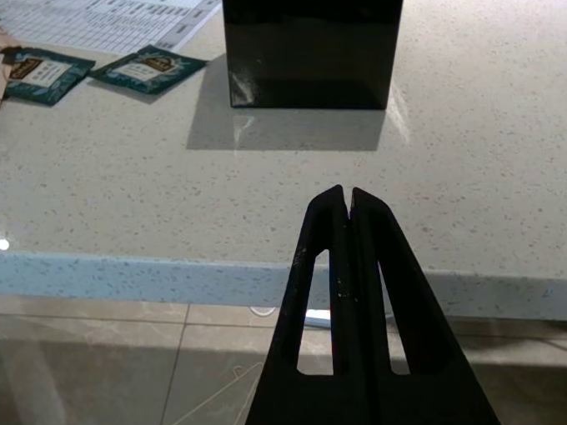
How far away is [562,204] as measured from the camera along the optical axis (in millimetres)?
357

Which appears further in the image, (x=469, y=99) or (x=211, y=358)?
(x=211, y=358)

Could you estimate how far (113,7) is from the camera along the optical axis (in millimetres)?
614

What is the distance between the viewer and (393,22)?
0.39 m

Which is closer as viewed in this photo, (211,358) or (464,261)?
(464,261)

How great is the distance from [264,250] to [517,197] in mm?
178

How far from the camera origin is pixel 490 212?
351mm

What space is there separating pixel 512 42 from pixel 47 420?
1.12 m

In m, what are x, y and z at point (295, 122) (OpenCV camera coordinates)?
(0.011, -0.071, 0.431)

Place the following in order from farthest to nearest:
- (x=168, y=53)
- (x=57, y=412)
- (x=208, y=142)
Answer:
(x=57, y=412), (x=168, y=53), (x=208, y=142)

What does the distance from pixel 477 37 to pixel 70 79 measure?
393 mm

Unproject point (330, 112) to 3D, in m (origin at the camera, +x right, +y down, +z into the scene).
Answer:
(0.039, -0.083, 0.444)

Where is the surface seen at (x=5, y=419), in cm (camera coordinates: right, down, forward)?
(-58.6, 43.8, 113.9)

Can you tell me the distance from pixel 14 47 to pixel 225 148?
0.827ft

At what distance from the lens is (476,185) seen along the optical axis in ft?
1.22

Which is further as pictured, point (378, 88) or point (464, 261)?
point (378, 88)

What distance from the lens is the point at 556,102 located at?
0.45 meters

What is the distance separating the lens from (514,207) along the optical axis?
0.35 metres

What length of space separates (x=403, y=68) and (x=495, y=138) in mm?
125

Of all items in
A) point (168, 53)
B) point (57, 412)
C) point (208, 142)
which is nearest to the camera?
point (208, 142)

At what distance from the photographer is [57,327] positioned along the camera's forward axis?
1.29 meters

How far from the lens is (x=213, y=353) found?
48.71 inches

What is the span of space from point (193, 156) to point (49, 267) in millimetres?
128
